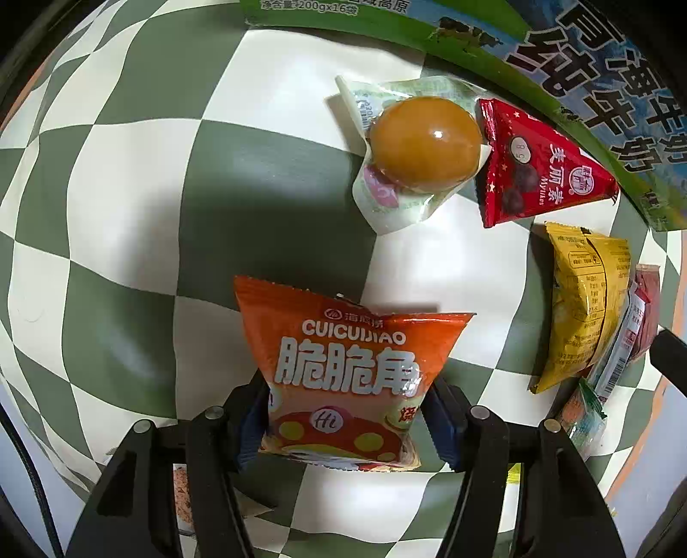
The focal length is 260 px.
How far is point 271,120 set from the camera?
0.088 m

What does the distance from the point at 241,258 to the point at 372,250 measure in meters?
0.053

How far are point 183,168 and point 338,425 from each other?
11.6 centimetres

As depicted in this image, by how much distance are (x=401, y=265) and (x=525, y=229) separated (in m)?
0.073

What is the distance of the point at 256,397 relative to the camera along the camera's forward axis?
0.257 feet

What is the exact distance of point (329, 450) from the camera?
72 mm

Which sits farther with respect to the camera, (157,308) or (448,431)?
(157,308)

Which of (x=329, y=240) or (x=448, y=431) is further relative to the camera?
(x=329, y=240)

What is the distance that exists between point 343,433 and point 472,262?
0.291 ft

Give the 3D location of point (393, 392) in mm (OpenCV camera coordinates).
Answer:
(15, 32, 76)

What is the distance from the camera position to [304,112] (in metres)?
0.089

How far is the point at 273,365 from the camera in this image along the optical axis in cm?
7.4

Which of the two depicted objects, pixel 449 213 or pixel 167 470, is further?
pixel 449 213

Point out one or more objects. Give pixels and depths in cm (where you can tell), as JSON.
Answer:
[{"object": "green-and-white checkered cloth", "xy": [129, 215]}, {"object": "large blue-and-green milk carton box", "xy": [580, 82]}, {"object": "orange CUICUIJIAO snack bag", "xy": [344, 369], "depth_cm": 7.5}, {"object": "yellow snack bag", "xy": [584, 301]}, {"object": "packaged brown egg", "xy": [423, 142], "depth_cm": 6.9}]

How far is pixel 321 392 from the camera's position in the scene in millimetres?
74

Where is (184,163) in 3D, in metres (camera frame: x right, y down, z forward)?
(-0.068, -0.054, 0.087)

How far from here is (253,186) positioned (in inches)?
3.72

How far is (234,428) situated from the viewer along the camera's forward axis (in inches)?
2.50
